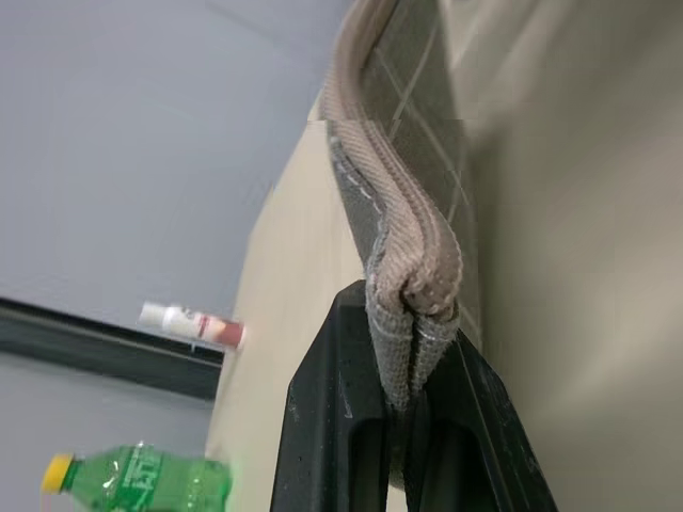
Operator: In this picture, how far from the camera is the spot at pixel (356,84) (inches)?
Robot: 3.7 in
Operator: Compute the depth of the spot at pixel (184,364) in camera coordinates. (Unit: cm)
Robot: 87.2 cm
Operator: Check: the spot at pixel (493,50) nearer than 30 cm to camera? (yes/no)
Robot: yes
